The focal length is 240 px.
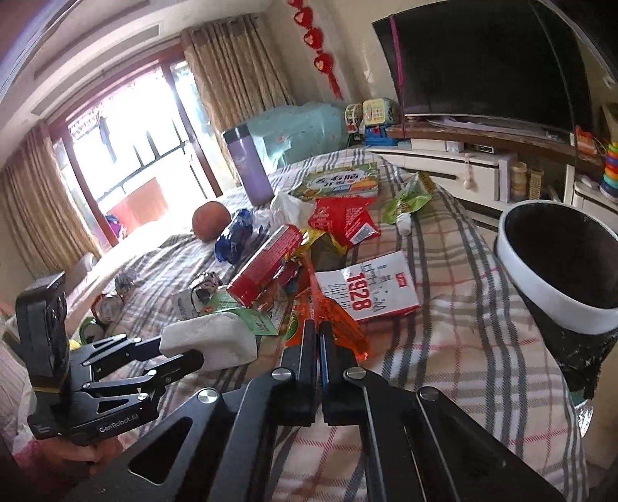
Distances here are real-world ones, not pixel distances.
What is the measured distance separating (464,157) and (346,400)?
117.1 cm

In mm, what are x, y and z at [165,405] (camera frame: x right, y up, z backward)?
(-142, -135, -165)

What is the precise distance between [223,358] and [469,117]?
1372 millimetres

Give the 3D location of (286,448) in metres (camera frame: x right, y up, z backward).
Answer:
(-0.017, -0.113, -0.113)

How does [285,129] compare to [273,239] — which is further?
[285,129]

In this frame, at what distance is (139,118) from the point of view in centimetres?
179.7

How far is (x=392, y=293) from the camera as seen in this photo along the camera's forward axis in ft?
0.531

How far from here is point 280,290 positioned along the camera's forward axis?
215 millimetres

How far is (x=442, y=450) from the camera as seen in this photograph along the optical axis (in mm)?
41

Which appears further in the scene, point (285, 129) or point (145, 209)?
point (145, 209)

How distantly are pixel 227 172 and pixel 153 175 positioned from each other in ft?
5.020

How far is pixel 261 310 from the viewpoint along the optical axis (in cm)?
18.9

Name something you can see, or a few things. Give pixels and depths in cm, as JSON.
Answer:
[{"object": "red packet", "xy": [267, 267], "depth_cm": 19.6}, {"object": "foam block", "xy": [211, 340], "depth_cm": 16.1}, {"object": "orange snack wrapper", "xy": [342, 328], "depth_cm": 13.8}]

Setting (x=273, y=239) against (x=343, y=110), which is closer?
(x=273, y=239)

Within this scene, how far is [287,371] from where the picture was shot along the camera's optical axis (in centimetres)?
7.9

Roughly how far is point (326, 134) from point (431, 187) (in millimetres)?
1450

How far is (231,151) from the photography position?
437 mm

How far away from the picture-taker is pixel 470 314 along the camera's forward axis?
0.150 meters
